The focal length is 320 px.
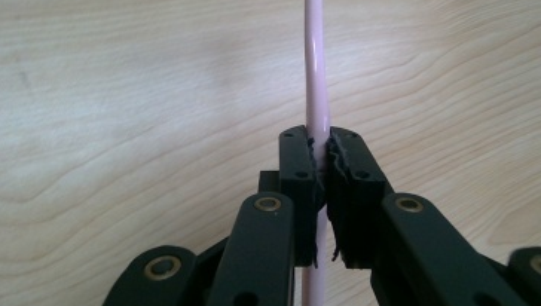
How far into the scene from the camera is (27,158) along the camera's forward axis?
0.140 meters

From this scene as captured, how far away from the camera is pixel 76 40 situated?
0.149 meters

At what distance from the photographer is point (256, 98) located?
169mm

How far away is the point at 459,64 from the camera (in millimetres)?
207

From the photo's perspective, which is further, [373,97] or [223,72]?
[373,97]

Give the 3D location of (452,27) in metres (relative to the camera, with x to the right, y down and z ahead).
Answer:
(0.122, -0.084, 0.208)

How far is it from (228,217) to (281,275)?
0.357ft

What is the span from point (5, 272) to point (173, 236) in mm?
65

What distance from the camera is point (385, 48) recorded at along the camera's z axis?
193 millimetres

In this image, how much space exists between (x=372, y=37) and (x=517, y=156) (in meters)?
0.133

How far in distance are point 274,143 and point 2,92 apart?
12.0cm

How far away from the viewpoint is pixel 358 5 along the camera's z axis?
19.0 centimetres

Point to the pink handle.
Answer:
[314,67]

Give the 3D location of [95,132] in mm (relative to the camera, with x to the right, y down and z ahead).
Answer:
(-78, -9, 148)

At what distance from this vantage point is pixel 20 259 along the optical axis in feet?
0.450

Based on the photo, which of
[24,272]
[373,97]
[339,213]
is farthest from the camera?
[373,97]

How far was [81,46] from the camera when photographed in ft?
0.489

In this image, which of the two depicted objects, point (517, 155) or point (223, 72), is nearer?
point (223, 72)
